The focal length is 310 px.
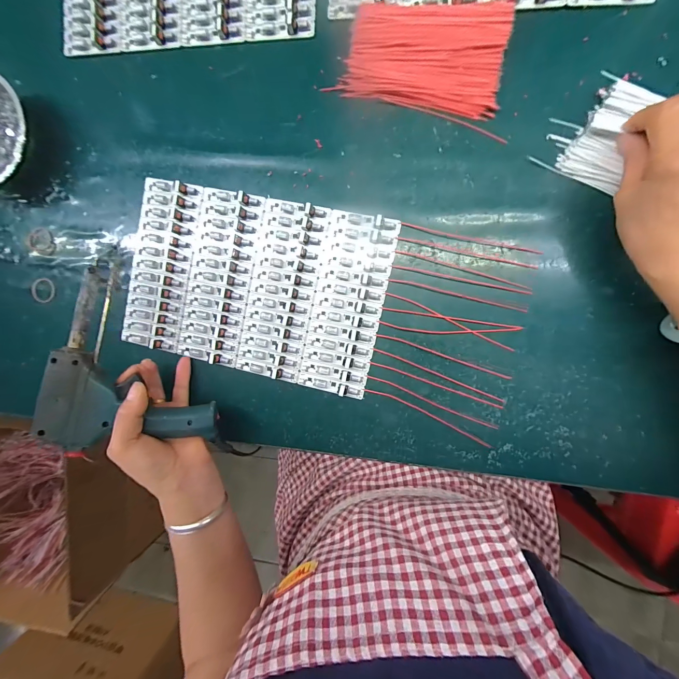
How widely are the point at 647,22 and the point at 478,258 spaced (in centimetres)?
25.0

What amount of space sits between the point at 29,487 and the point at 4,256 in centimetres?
81.1

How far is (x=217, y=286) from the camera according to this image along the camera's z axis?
0.34 m

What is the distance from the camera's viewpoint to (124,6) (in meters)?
0.34

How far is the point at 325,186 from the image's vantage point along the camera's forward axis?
328 mm

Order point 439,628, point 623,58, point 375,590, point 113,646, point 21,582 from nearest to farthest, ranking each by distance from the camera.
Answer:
point 439,628, point 375,590, point 623,58, point 21,582, point 113,646

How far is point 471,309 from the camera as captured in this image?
313mm

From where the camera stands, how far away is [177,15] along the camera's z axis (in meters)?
0.33

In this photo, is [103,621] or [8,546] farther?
[103,621]

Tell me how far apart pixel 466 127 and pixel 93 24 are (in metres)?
0.42

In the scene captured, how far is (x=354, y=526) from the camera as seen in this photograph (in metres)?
0.27

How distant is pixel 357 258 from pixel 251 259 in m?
0.12

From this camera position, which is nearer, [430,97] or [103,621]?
[430,97]

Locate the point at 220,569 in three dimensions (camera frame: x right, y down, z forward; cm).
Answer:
(-12.5, 24.2, 32.0)

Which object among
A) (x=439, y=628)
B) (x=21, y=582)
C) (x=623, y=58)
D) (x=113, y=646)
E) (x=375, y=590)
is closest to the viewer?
(x=439, y=628)

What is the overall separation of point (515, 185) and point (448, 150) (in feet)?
0.25

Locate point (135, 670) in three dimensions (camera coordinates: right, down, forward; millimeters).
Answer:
(-687, 1112, 1025)

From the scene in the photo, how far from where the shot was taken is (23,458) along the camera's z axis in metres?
0.81

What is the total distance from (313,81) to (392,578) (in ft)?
1.50

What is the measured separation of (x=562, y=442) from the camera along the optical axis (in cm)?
30.6

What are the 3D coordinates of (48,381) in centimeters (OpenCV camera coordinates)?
(-26.7, 3.9, 28.1)

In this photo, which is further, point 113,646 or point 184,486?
point 113,646

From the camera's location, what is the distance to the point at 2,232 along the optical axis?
38.2cm
